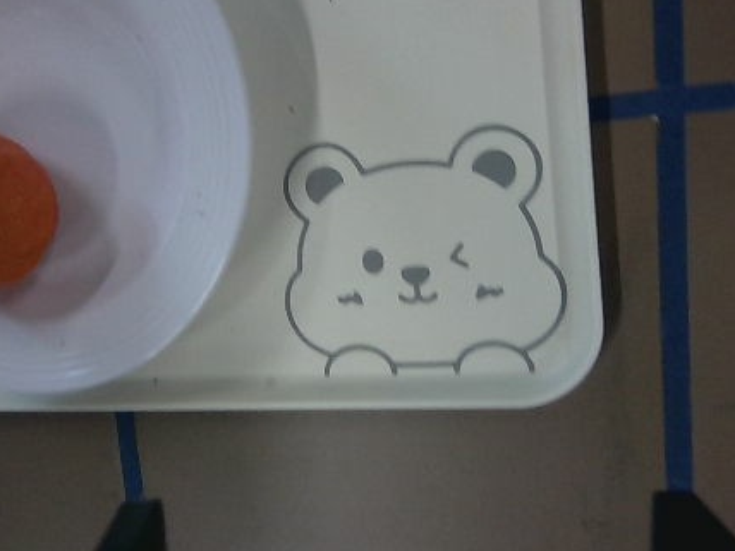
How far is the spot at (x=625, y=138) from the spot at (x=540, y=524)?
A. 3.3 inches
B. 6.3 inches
B
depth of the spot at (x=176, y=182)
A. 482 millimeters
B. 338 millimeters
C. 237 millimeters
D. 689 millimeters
B
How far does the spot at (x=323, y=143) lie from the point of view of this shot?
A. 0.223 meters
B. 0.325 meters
B
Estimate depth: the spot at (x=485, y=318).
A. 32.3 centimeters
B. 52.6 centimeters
A
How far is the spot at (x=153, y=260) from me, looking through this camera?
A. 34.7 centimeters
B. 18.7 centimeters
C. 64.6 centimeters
A
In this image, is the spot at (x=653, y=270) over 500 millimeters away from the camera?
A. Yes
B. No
B
